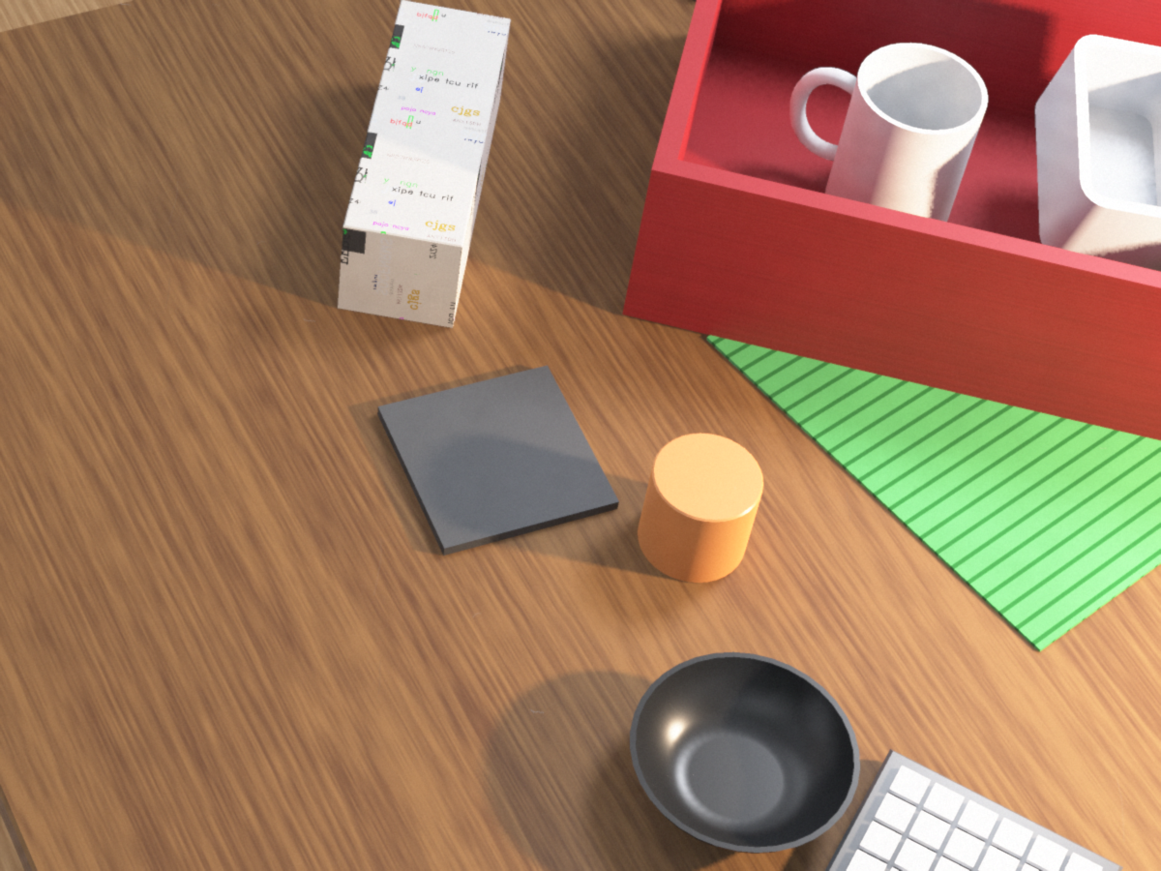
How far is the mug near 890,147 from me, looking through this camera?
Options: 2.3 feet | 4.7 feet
4.7 feet
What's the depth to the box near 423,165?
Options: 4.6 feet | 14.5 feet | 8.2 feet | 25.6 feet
4.6 feet
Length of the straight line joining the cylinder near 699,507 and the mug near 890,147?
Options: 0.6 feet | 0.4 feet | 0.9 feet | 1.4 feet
0.9 feet
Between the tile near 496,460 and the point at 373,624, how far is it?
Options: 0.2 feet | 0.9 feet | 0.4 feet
0.4 feet
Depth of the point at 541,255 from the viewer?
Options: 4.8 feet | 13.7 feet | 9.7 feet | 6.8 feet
4.8 feet
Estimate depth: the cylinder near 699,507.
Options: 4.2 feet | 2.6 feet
4.2 feet
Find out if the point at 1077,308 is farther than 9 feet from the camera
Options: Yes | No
No
